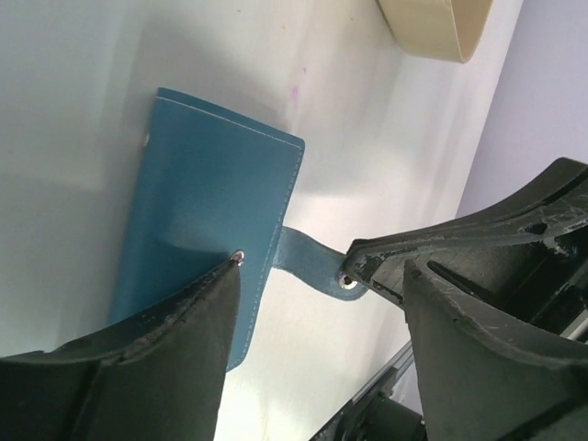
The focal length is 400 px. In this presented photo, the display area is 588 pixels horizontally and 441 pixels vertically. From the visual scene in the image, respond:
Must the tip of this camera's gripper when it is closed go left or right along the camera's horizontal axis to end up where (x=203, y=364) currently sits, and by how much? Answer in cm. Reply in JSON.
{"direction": "left", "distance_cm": 3.4}

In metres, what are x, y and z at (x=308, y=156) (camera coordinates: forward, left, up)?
(0.202, -0.008, 0.033)

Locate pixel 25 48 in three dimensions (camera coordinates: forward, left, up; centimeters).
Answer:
(9.0, 5.8, 3.7)

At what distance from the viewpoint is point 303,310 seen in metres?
0.252

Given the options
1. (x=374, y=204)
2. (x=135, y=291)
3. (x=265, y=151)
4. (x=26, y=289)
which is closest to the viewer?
(x=26, y=289)

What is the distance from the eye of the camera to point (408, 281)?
0.448 feet

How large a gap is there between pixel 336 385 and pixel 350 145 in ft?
0.778

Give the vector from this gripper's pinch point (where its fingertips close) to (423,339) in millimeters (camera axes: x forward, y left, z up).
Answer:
(-32, -30, -18)

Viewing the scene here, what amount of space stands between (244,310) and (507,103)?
2.253 ft

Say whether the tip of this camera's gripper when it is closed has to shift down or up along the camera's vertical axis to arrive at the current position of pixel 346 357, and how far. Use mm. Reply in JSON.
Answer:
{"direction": "down", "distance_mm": 110}

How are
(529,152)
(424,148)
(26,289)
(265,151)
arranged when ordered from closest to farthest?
(26,289)
(265,151)
(424,148)
(529,152)

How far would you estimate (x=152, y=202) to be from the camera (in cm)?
12.1

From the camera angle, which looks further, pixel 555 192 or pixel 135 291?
pixel 555 192

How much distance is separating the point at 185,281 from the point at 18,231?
5.2cm

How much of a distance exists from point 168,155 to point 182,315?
4.9cm

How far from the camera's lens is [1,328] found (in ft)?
0.337

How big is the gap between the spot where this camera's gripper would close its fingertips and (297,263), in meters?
0.038

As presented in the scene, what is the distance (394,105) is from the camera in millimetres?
281

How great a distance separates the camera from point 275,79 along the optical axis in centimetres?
16.2

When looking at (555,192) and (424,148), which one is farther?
(424,148)

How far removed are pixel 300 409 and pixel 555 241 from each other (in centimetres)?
22.4

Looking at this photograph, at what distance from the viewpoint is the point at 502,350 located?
0.217 ft

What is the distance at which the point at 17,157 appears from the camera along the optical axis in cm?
9.5

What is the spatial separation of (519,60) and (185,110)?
28.98 inches

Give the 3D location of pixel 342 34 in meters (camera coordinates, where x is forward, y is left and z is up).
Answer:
(0.195, -0.024, 0.093)

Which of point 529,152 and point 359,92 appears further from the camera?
point 529,152

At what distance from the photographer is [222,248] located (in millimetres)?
148
